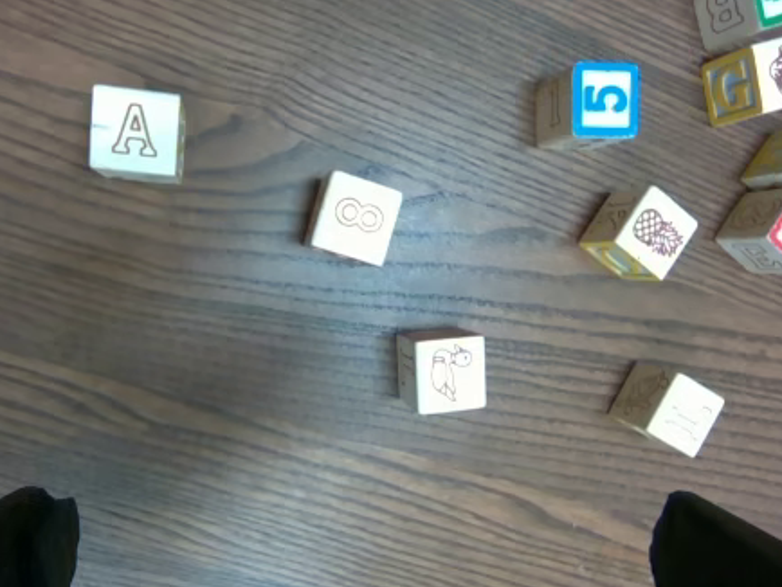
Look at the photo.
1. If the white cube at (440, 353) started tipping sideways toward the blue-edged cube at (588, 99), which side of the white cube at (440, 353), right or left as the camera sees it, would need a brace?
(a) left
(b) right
b
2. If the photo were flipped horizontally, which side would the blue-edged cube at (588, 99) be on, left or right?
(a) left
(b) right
a
